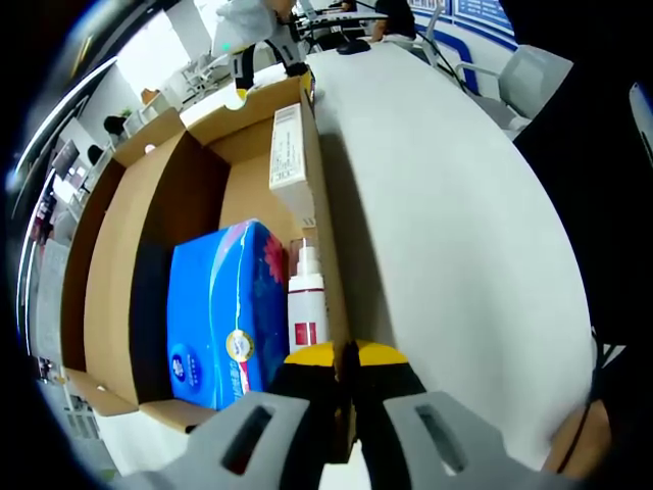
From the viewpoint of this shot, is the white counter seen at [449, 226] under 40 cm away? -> Yes.
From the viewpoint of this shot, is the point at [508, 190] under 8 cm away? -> No.
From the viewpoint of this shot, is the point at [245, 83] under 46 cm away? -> Yes.
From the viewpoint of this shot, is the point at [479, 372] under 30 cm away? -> Yes.
